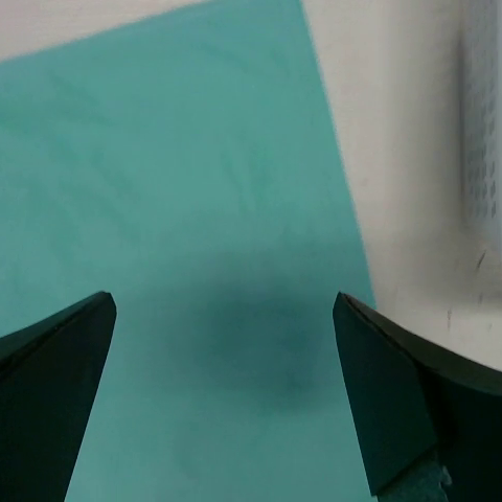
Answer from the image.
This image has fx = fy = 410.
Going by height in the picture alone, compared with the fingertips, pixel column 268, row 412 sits lower.
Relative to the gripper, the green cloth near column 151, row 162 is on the left.
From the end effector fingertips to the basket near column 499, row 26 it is 0.155 m.
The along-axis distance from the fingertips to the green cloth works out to 0.131 m.
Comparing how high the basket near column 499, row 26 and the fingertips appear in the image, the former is higher.
